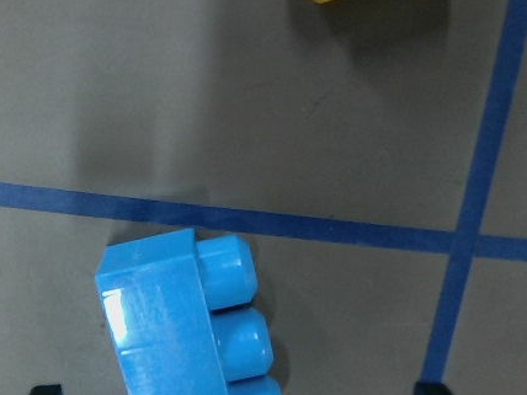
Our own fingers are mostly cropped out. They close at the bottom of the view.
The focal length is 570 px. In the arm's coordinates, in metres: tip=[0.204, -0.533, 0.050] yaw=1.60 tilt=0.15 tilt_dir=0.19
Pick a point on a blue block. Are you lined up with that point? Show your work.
Blue block: pixel (195, 362)
Going straight down, the gripper lands at: (227, 308)
Error right in the picture ≈ -0.013 m
Error up in the picture ≈ -0.019 m
Picture right, in the arm's axes = (cos(yaw), sin(yaw)) = (cos(1.60), sin(1.60)) = (-0.029, 1.000)
Picture up, in the arm's axes = (-sin(yaw), cos(yaw)) = (-1.000, -0.029)
Move = error right * picture right + error up * picture up = -0.013 * (-0.029, 1.000) + (-0.019) * (-1.000, -0.029) = (0.019, -0.012) m
New position = tip + move = (0.204, -0.533) + (0.019, -0.012) = (0.223, -0.545) m
Length of the move = sqrt(0.019^2 + (-0.012)^2) = 0.022 m
Lined up (within 0.02 m)? 0.022 >= 0.02, so no
